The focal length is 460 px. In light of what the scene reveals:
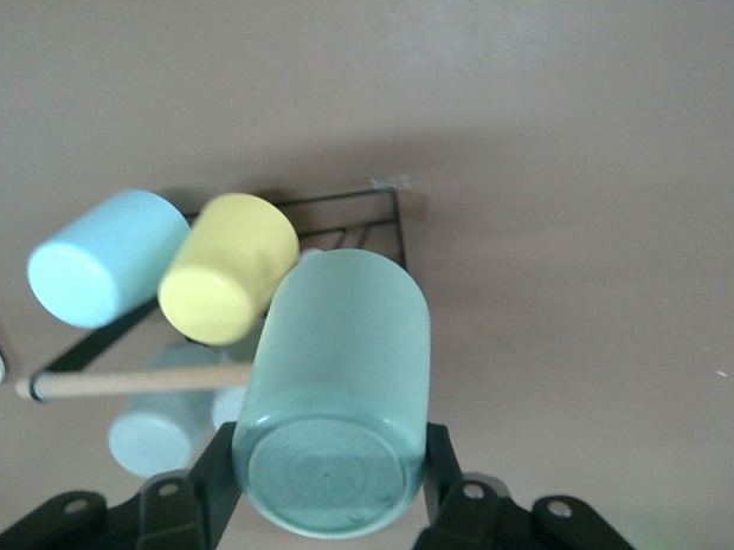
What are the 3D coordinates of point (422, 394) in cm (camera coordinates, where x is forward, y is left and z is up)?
(14.2, -1.7, -3.7)

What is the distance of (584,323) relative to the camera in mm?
418

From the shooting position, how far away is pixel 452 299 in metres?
0.42

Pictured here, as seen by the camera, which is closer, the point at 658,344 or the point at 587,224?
the point at 587,224

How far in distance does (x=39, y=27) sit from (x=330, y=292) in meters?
0.38

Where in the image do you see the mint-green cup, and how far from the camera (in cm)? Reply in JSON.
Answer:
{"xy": [337, 398], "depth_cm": 12.0}

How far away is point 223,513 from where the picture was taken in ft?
0.43

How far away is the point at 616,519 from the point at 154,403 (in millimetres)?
505

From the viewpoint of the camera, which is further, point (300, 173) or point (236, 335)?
point (300, 173)

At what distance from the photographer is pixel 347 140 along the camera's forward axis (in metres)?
0.38

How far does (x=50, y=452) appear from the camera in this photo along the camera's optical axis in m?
0.56

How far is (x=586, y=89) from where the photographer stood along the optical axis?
344mm

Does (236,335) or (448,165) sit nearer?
(236,335)

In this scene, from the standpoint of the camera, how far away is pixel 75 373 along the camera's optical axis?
29.9 centimetres

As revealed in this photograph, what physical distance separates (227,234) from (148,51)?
0.640 feet

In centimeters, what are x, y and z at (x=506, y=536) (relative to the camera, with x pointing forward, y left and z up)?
(10.3, -3.2, -6.0)

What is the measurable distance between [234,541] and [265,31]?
589 mm

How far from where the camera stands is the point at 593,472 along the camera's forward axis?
485 mm
